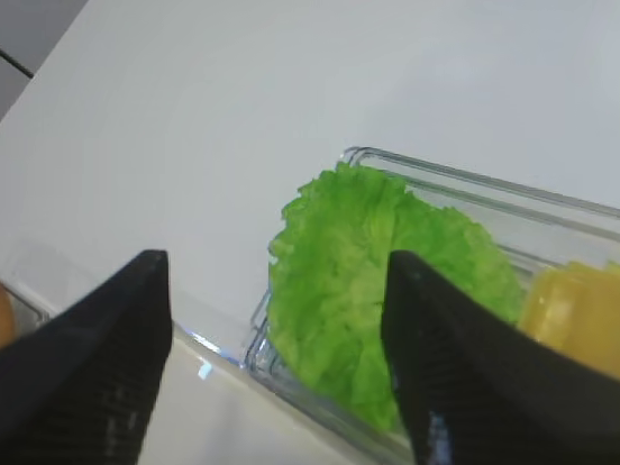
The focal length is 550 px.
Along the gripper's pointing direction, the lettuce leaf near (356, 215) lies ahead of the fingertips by 0.159 m.
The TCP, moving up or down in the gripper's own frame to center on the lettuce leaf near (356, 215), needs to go 0.057 m down.
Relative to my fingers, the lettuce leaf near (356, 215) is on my right.
